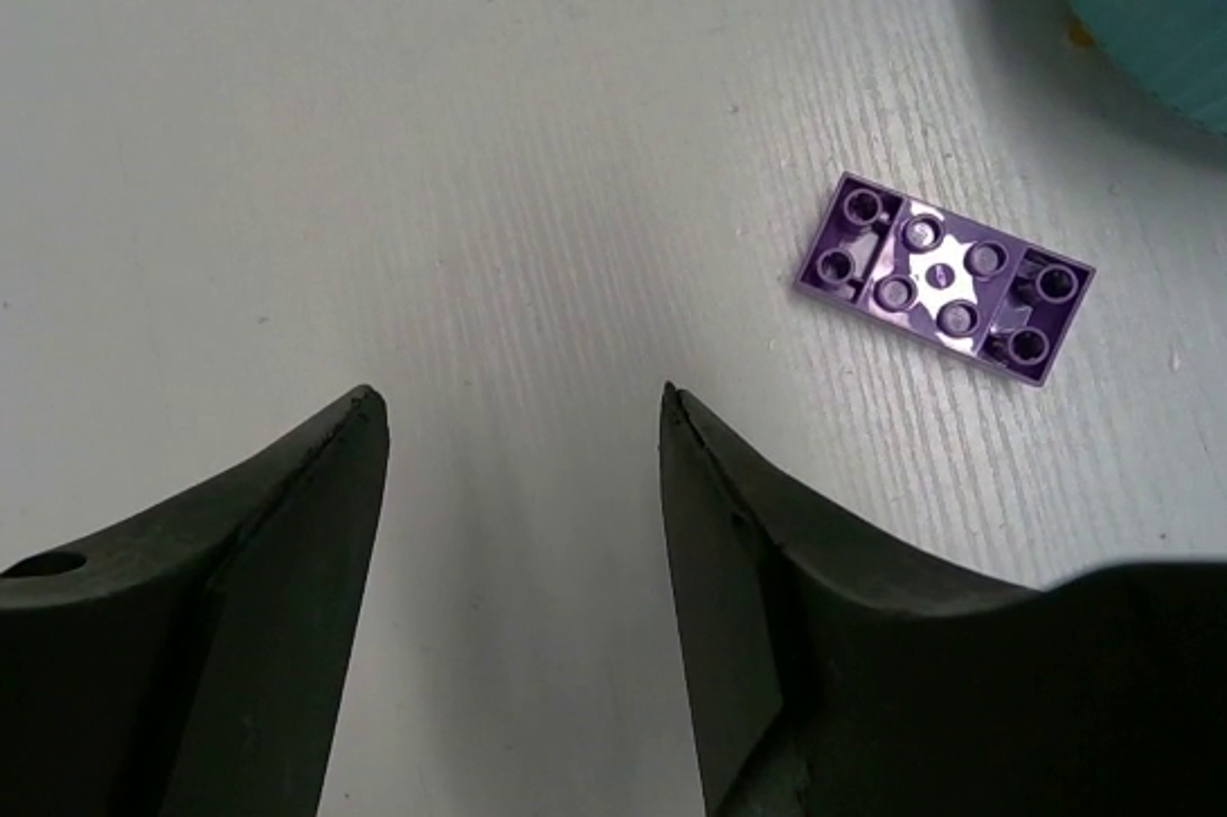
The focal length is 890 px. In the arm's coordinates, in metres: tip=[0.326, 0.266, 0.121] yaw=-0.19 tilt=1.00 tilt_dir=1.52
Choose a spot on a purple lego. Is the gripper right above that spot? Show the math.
Purple lego: at (987, 295)
Going straight down, the gripper lands at: (617, 405)
Gap right in the picture: about 0.095 m
Gap up in the picture: about 0.027 m
Picture right, in the arm's axes = (cos(yaw), sin(yaw)) = (cos(-0.19), sin(-0.19)) = (0.982, -0.189)
Picture up, in the arm's axes = (-sin(yaw), cos(yaw)) = (0.189, 0.982)
Move = gap right * picture right + gap up * picture up = 0.095 * (0.982, -0.189) + 0.027 * (0.189, 0.982) = (0.098, 0.009) m
Goal = tip + move = (0.326, 0.266) + (0.098, 0.009) = (0.424, 0.275) m
Distance to move = sqrt(0.098^2 + 0.009^2) = 0.098 m
Lined up (within 0.02 m)? 0.098 >= 0.02, so no
